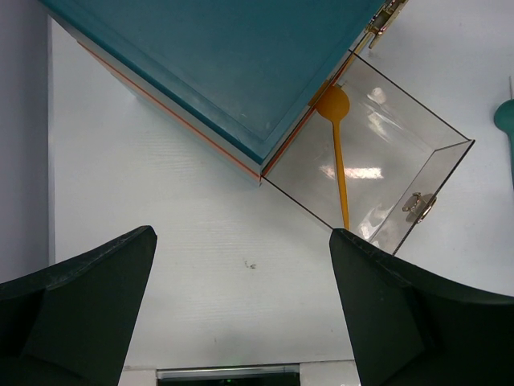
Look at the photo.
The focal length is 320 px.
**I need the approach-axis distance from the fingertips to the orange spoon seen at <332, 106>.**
9.0 inches ahead.

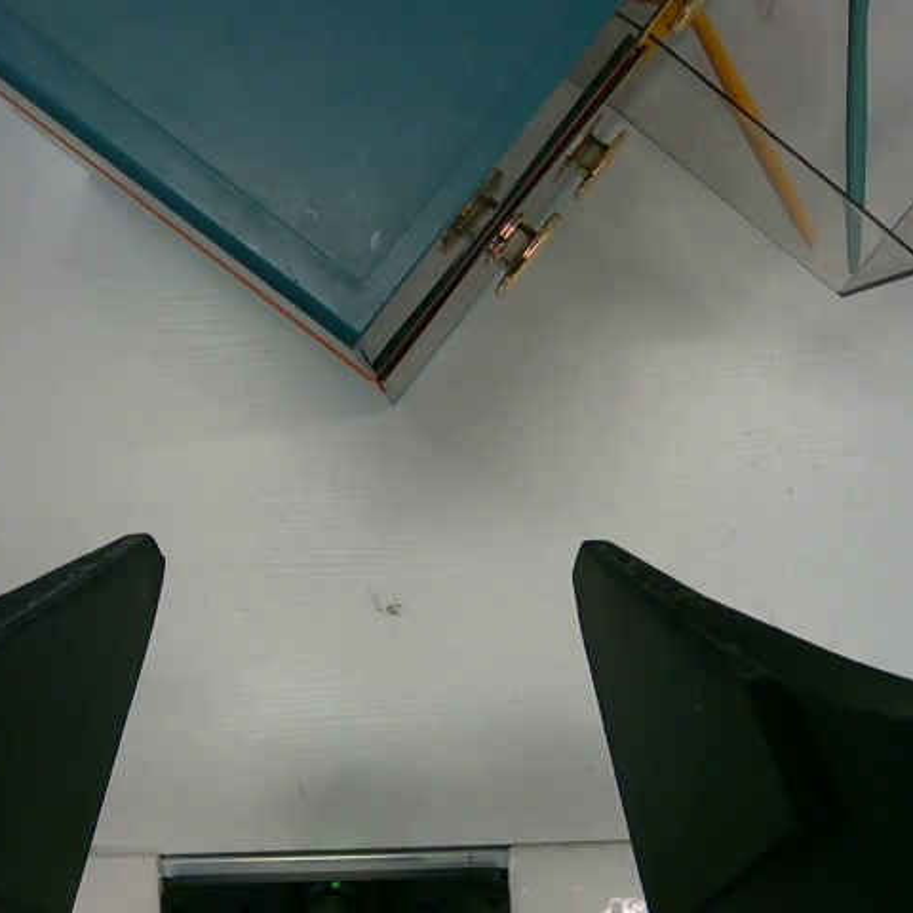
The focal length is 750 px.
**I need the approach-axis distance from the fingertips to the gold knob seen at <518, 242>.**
7.0 inches ahead.

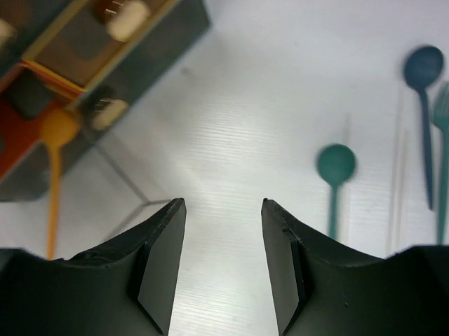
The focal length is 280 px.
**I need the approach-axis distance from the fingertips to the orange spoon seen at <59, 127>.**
4.7 inches ahead.

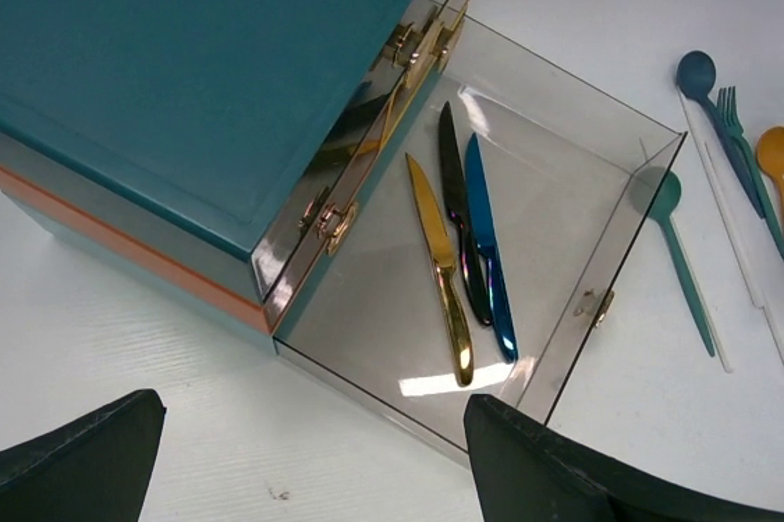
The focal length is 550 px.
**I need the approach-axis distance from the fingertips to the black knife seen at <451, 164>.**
14.1 inches ahead.

